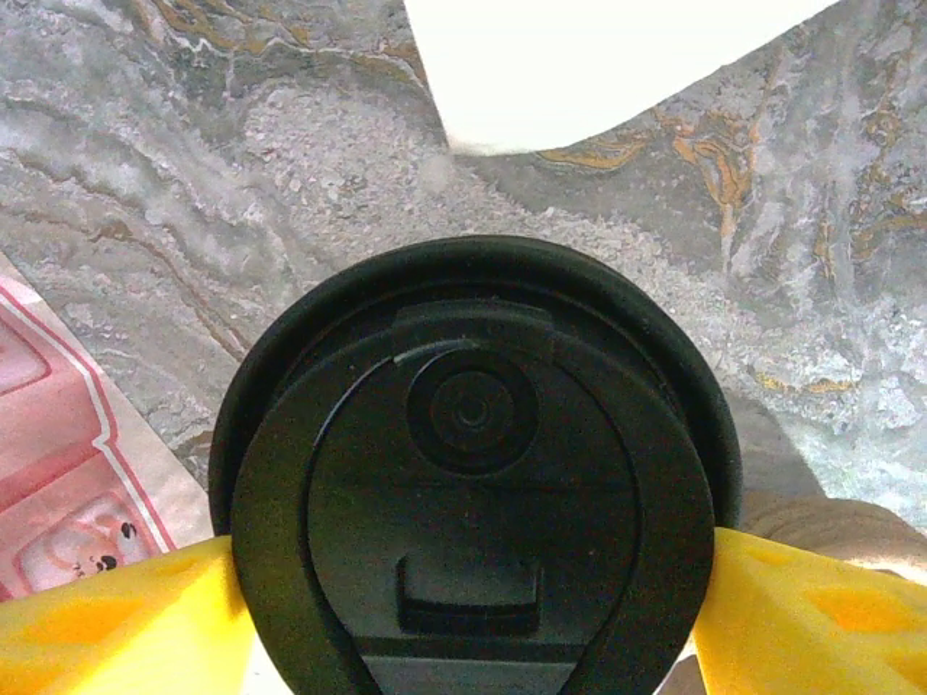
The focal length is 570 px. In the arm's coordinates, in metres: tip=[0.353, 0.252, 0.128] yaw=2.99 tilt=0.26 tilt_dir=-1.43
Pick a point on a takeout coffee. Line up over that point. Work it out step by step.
Takeout coffee: pixel (471, 462)
Going straight down, the gripper lands at: (471, 562)
Gap right in the picture ≈ 0.001 m
Gap up in the picture ≈ 0.021 m
Picture right, in the arm's axes = (cos(yaw), sin(yaw)) = (cos(2.99), sin(2.99)) = (-0.989, 0.151)
Picture up, in the arm's axes = (-sin(yaw), cos(yaw)) = (-0.151, -0.989)
Move = gap right * picture right + gap up * picture up = 0.001 * (-0.989, 0.151) + 0.021 * (-0.151, -0.989) = (-0.004, -0.021) m
Goal = tip + move = (0.353, 0.252) + (-0.004, -0.021) = (0.349, 0.231) m
Distance to move = sqrt((-0.004)^2 + (-0.021)^2) = 0.021 m
Lined up to begin with (within 0.02 m)? 0.021 >= 0.02, so no
